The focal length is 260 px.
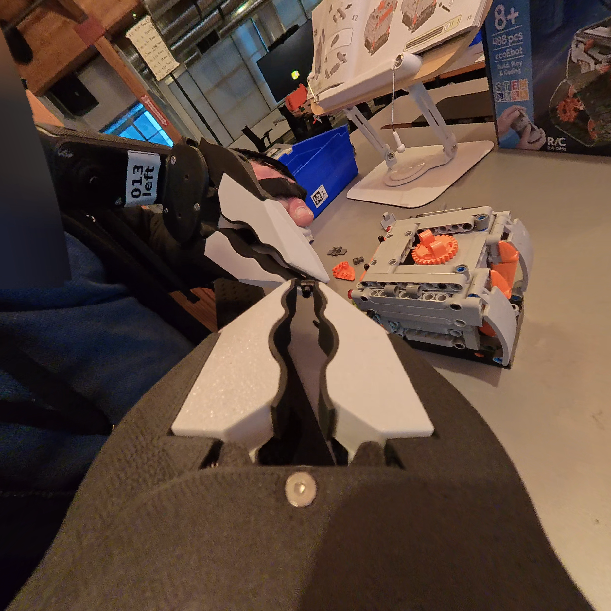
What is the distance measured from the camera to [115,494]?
5.2 cm

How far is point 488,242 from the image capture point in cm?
17.7

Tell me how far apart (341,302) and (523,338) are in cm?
19.4

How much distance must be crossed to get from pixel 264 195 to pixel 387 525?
16.9 centimetres

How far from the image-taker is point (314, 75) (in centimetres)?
48.8

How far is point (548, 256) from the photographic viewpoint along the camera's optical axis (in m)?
0.249

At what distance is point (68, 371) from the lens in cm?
20.6

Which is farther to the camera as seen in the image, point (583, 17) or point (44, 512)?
point (583, 17)

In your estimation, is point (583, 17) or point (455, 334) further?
point (583, 17)

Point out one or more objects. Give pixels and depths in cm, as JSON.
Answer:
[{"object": "white printed label", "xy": [142, 179], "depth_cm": 19.4}, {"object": "dark blue sleeve", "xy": [41, 350], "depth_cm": 19.6}, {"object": "black textured housing", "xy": [296, 544], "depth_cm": 4.2}]

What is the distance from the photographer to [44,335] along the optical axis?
0.200 m

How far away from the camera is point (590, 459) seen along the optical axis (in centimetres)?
15.5

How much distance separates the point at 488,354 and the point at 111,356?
0.319m

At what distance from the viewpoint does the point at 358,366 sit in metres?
0.081

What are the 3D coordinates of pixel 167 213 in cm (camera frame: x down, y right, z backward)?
(-7.7, -11.4, -22.0)

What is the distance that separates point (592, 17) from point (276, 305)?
15.02 inches

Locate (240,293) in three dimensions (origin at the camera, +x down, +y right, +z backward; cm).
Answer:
(-2.3, -12.0, -48.9)
